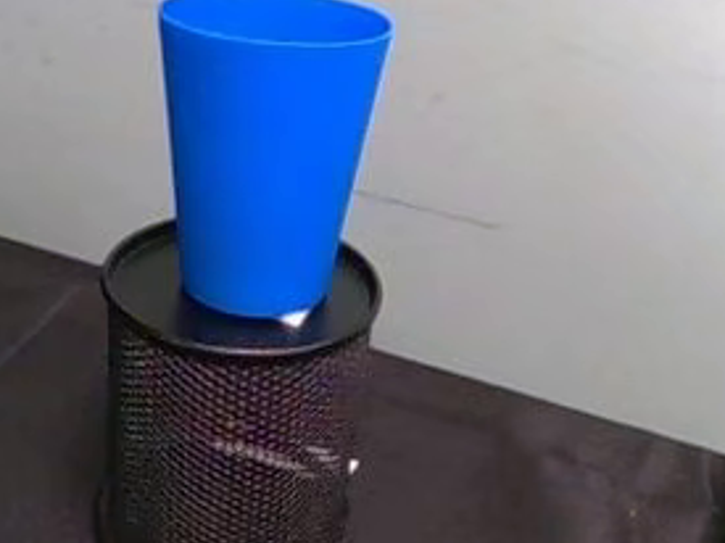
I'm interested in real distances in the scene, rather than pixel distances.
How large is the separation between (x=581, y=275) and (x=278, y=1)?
1.467 feet

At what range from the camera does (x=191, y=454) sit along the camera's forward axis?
11.48 inches

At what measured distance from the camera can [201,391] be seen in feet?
0.916

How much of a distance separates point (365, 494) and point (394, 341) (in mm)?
409

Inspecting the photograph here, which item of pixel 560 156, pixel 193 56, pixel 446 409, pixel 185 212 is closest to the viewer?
pixel 193 56

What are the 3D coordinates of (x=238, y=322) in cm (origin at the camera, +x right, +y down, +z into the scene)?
(-3.5, 1.5, 28.9)

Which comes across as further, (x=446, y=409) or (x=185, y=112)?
(x=446, y=409)

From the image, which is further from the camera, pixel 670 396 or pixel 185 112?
pixel 670 396

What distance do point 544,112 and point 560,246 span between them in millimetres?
92

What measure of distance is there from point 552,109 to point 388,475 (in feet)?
1.144

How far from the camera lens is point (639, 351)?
0.716 m

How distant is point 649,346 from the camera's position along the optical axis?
2.335 feet

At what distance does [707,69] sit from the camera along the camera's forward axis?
0.625 metres

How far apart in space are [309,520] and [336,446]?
1.05 inches

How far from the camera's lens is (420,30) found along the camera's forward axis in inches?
26.72

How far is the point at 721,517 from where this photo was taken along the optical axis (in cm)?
39.6

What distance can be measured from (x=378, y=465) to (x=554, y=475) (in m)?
0.069

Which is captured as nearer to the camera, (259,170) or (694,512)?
(259,170)

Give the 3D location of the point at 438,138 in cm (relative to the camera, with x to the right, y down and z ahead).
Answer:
(5.0, -8.9, 70.5)

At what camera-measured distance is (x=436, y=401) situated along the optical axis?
0.437 metres

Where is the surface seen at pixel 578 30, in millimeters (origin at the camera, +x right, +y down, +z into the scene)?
(130, -146, 643)

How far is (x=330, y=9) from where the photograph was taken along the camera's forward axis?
0.300 metres

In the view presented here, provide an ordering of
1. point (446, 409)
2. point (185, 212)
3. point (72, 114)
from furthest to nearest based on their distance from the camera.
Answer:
point (72, 114)
point (446, 409)
point (185, 212)
